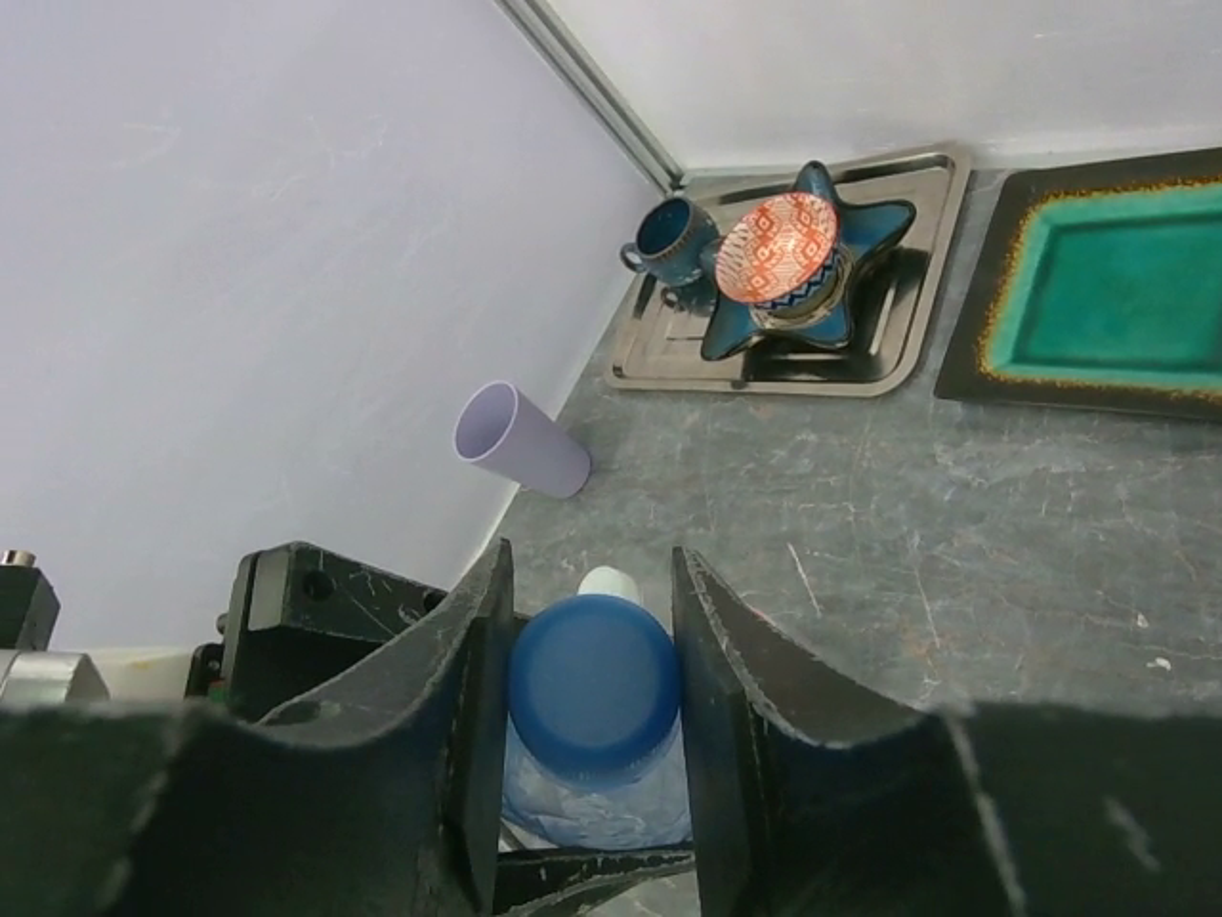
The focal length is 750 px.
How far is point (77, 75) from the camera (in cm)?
57.1
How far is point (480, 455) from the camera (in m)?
0.736
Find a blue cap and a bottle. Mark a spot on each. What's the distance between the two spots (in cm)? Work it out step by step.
Blue cap: at (592, 663), depth ≈ 12.2 cm
Bottle: at (596, 774), depth ≈ 11.5 cm
Gap in the image plane ≈ 1.5 cm
Depth gap = 12.2 - 11.5 = 0.7 cm
Straight-line distance = sqrt(gap in the image plane^2 + depth gap^2) = sqrt(1.5^2 + 0.7^2) = 1.7 cm
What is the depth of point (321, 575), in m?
0.182
